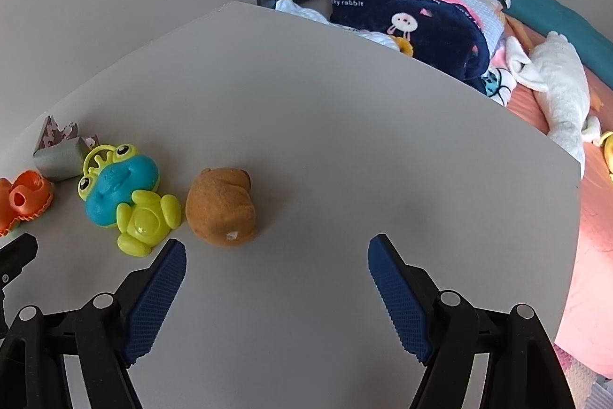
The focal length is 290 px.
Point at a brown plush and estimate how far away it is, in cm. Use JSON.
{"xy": [222, 208], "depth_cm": 13.5}
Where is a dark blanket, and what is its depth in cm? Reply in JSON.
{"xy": [407, 15], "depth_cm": 37.3}
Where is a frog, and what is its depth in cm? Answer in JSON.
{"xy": [126, 194], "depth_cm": 14.9}
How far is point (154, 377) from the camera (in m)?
0.108
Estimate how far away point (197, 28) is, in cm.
33.0
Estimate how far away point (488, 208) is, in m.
0.150
